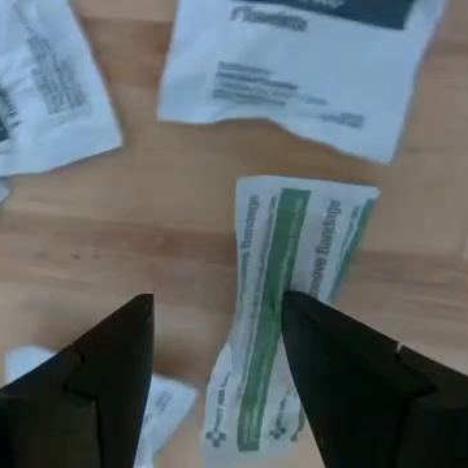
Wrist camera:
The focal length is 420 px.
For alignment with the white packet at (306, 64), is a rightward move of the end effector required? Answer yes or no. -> Yes
